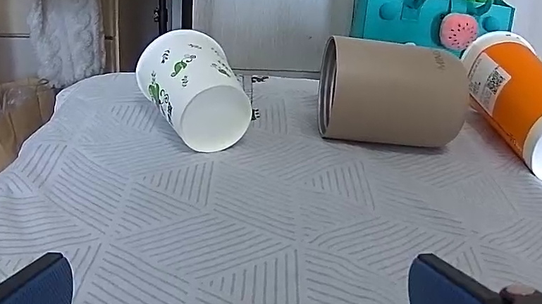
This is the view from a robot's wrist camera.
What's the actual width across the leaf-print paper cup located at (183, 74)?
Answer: It's about 5.7 centimeters across.
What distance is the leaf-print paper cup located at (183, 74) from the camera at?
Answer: Looks like 34.6 centimeters.
